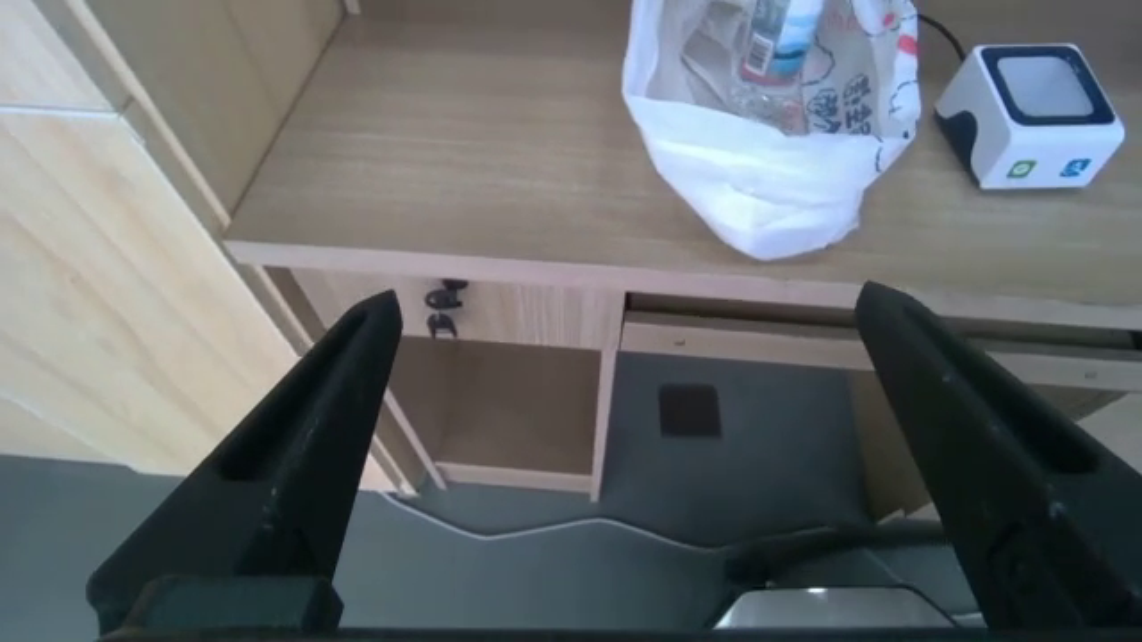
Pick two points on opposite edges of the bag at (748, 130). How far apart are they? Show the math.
True size ≈ 19.6 cm
Edge pixels: (641, 130), (914, 130)
Size in the image = 914 − 641 = 273 px
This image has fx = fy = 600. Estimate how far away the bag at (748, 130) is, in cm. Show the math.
Distance from the camera = focal length × true size / size in the image = 600 × 19.6 / 273 = 43.1 cm
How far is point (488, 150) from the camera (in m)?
0.50
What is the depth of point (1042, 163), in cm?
46.2
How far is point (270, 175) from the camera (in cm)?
48.7
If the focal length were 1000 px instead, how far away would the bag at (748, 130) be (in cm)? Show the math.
Distance from the camera = focal length × true size / size in the image = 1000 × 19.6 / 273 = 71.8 cm
